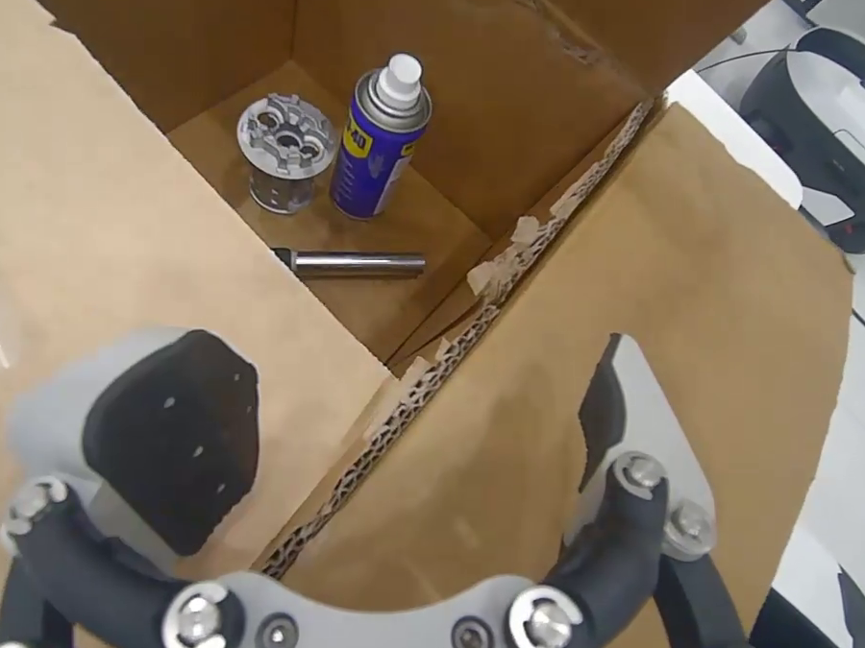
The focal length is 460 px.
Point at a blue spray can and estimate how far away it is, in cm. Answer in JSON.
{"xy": [377, 140], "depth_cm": 25.6}
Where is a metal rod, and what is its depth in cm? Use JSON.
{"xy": [352, 262], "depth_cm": 30.5}
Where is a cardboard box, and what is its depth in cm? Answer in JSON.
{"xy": [194, 19], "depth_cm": 27.2}
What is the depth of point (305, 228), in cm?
31.4
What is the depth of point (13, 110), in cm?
13.3
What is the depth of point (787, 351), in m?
0.164
